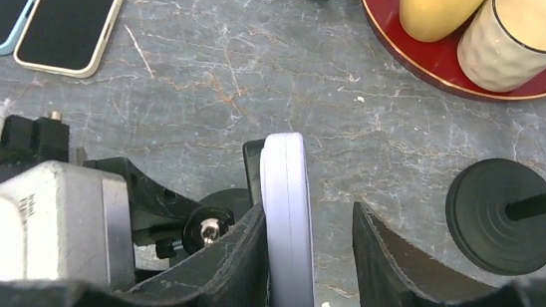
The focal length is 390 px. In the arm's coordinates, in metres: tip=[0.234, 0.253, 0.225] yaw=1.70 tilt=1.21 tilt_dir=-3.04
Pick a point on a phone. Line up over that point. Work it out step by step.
Phone: at (287, 265)
Spot straight below the gripper: (312, 210)
Error right in the picture ~ -0.009 m
Error up in the picture ~ -0.022 m
Picture right, in the arm's axes = (cos(yaw), sin(yaw)) = (cos(1.70), sin(1.70)) = (-0.129, 0.992)
Picture up, in the arm's axes = (-sin(yaw), cos(yaw)) = (-0.992, -0.129)
Move = error right * picture right + error up * picture up = -0.009 * (-0.129, 0.992) + (-0.022) * (-0.992, -0.129) = (0.023, -0.006) m
Goal = tip + move = (0.234, 0.253) + (0.023, -0.006) = (0.257, 0.247) m
Length of the move = sqrt(0.023**2 + (-0.006)**2) = 0.024 m
Lined up already (within 0.02 m)? 0.024 >= 0.02, so no
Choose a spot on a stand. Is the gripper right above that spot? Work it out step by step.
Stand: at (212, 220)
Spot straight below the gripper: (312, 210)
Error right in the picture ~ -0.050 m
Error up in the picture ~ 0.009 m (measured parallel to the ground, though from here the point appears below the landing spot)
Picture right, in the arm's axes = (cos(yaw), sin(yaw)) = (cos(1.70), sin(1.70)) = (-0.129, 0.992)
Picture up, in the arm's axes = (-sin(yaw), cos(yaw)) = (-0.992, -0.129)
Move = error right * picture right + error up * picture up = -0.050 * (-0.129, 0.992) + 0.009 * (-0.992, -0.129) = (-0.002, -0.051) m
Goal = tip + move = (0.234, 0.253) + (-0.002, -0.051) = (0.232, 0.202) m
Length of the move = sqrt((-0.002)**2 + (-0.051)**2) = 0.051 m
Lined up (within 0.02 m)? 0.051 >= 0.02, so no
